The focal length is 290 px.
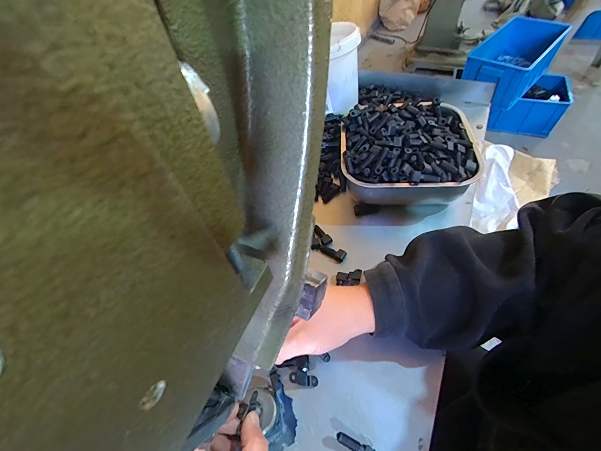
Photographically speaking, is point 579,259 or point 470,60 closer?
point 579,259

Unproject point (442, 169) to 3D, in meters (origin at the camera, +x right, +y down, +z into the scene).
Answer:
(0.174, -0.068, 0.351)

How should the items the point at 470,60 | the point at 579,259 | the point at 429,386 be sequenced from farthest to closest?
1. the point at 470,60
2. the point at 429,386
3. the point at 579,259

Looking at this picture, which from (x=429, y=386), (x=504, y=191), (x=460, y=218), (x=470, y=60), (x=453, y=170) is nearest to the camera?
(x=429, y=386)

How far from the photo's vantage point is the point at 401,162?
374 mm

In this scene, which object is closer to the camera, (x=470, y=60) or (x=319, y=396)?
(x=319, y=396)

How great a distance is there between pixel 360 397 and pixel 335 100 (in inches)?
17.54

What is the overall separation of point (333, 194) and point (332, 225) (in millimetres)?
58

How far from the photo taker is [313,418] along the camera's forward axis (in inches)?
10.95

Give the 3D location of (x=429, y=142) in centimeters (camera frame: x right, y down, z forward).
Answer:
(17.1, -11.0, 38.1)

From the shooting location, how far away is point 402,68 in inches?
90.50

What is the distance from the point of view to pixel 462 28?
2151 millimetres

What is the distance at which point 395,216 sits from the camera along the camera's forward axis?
411 millimetres

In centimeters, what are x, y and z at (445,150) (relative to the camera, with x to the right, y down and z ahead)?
(18.8, -9.7, 37.3)

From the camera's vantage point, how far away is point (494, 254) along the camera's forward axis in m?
0.277

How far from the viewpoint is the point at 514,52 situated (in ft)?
5.347

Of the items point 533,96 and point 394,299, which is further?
point 533,96

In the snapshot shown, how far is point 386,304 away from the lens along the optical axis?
25.8 centimetres

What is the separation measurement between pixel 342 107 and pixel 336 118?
0.031 m

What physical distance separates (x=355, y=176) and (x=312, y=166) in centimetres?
26.9

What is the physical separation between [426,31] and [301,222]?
2619 millimetres

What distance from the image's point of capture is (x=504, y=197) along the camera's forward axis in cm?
128.2

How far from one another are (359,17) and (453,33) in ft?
2.462
